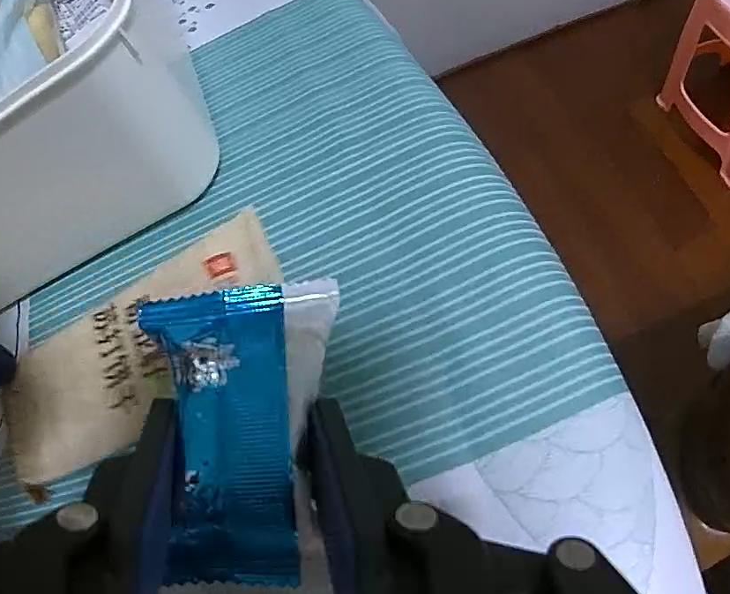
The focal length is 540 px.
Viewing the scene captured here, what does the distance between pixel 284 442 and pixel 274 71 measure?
177mm

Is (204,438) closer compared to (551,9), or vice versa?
(204,438)

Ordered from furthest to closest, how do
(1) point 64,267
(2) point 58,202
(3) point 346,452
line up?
(1) point 64,267, (2) point 58,202, (3) point 346,452

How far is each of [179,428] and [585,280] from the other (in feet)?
2.73

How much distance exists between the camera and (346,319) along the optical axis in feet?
0.55

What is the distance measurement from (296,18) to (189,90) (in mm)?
84

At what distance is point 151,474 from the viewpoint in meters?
0.09

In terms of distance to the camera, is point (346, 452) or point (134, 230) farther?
point (134, 230)

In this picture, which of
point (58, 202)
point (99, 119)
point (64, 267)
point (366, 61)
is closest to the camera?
point (99, 119)

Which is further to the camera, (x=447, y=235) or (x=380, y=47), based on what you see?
(x=380, y=47)

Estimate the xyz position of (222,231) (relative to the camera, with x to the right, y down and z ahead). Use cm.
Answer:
(-5.2, -2.4, 19.2)

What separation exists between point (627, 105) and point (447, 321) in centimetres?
101.0

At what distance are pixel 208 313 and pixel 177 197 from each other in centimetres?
8.9

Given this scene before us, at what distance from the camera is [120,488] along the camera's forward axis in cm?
8.2

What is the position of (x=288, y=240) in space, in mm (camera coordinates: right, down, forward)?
(-26, -20, 185)

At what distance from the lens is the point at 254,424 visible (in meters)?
0.11

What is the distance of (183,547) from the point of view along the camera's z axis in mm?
102

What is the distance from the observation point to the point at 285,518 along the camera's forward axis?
10.4cm

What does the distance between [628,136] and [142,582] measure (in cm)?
106.7

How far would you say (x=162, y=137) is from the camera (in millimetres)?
164

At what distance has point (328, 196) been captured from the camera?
0.620 ft

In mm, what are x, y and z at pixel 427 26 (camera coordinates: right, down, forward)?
(140, -508, 936)

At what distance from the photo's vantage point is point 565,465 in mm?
136
